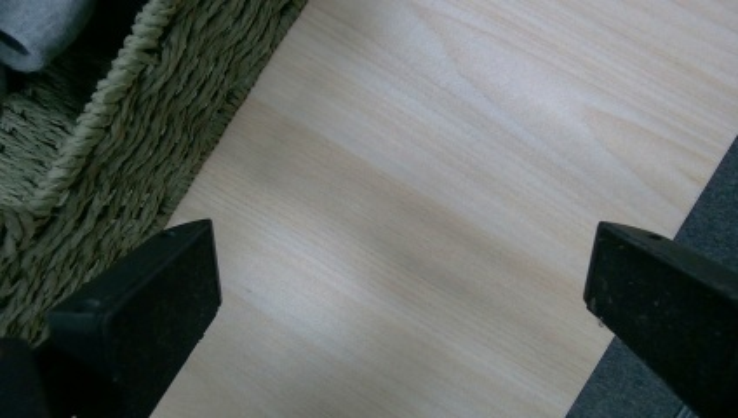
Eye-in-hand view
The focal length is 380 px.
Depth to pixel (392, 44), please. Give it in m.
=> 0.167m
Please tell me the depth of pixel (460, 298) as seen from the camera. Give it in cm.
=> 16.5cm
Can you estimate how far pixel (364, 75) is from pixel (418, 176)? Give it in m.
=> 0.051m
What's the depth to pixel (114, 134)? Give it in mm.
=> 111mm
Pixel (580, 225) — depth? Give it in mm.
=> 161mm
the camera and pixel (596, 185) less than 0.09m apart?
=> no
